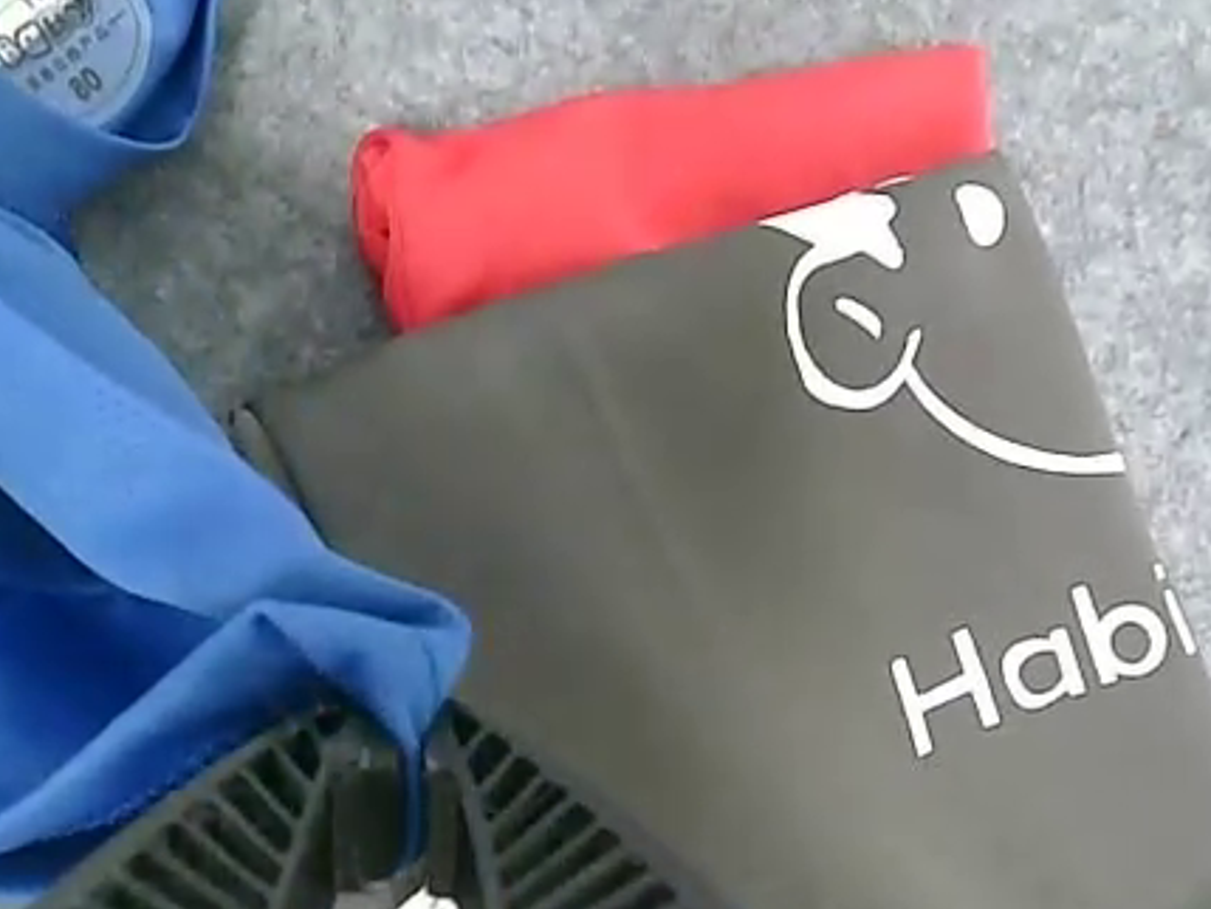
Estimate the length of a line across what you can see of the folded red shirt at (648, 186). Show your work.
Physical size ~ 14.1 cm
Edges: (357, 235), (992, 129)
Apparent size = sqrt((992 - 357)**2 + (235 - 129)**2) = 644 px
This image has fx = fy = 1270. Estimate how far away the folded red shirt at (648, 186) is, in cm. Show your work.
Depth = focal length * physical size / apparent size = 1270 * 14.1 / 644 = 27.8 cm
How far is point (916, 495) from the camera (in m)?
0.22
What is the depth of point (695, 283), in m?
0.21
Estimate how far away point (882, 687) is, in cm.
22.2
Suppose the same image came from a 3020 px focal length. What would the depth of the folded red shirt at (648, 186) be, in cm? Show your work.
Depth = focal length * physical size / apparent size = 3020 * 14.1 / 644 = 66.1 cm
